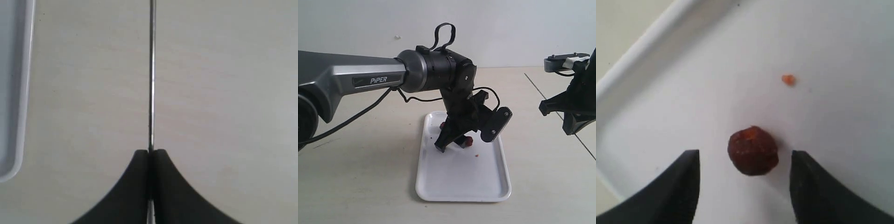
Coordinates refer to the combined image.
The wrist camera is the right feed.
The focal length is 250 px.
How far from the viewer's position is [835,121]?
0.127 metres

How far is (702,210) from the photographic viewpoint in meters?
0.179

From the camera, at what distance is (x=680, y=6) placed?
0.126 metres

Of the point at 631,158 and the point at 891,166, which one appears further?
the point at 631,158

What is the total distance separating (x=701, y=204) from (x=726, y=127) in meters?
0.064

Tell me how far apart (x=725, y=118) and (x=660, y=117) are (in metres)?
0.043

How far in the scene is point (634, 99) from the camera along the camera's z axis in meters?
0.158

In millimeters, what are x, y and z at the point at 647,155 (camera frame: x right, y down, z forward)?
(-65, 29, 173)

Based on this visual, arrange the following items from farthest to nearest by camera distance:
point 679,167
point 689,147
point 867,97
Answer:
point 689,147 → point 867,97 → point 679,167

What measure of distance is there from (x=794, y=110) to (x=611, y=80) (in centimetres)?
10.8

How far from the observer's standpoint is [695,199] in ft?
0.376

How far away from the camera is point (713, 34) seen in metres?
0.127

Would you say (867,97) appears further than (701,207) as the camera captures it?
No

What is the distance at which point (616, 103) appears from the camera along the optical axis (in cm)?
16.3

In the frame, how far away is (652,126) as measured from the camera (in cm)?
16.2

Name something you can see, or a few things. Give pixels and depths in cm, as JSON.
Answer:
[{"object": "tray", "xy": [642, 55], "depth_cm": 14.3}]

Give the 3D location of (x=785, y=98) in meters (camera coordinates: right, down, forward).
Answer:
(0.020, -0.007, 0.129)

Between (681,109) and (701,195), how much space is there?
6.2 centimetres
